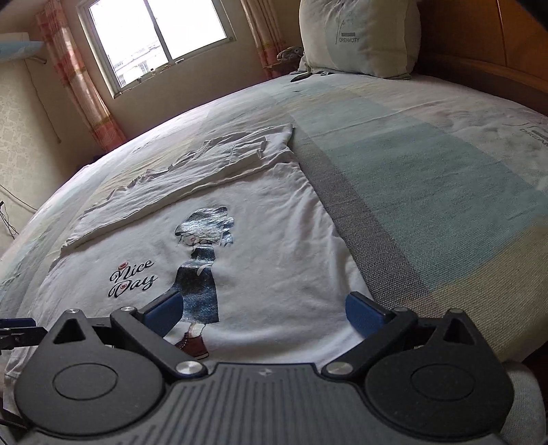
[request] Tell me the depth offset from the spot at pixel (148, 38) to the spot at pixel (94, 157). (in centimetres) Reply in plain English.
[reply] 41.7 cm more distance.
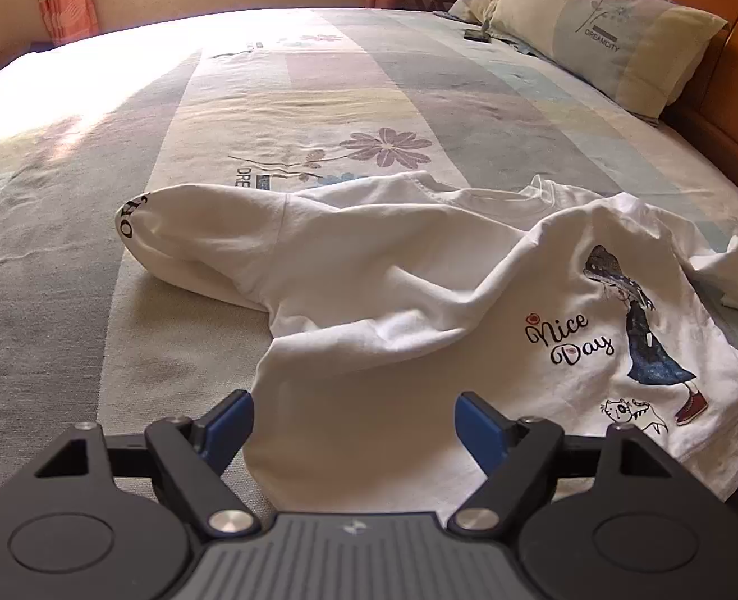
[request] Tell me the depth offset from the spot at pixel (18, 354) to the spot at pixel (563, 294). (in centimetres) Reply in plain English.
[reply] 8.7 cm more distance.
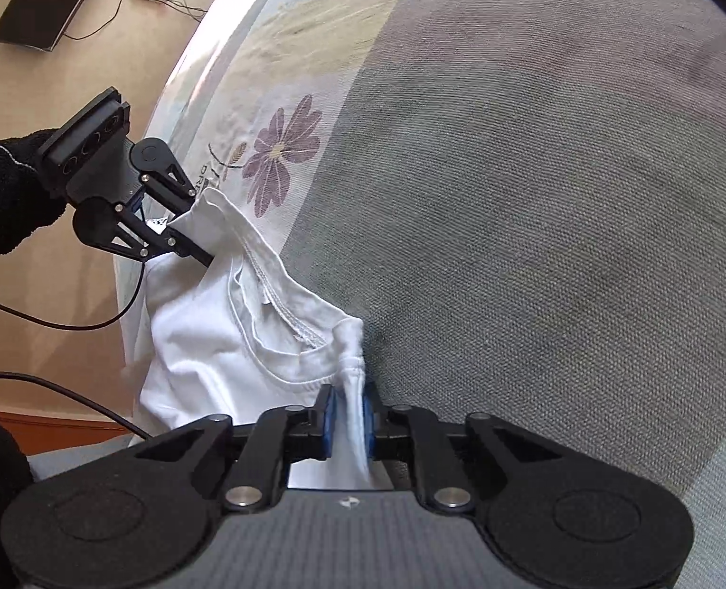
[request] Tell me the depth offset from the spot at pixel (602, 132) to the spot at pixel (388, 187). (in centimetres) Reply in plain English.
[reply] 7.5 cm more distance.
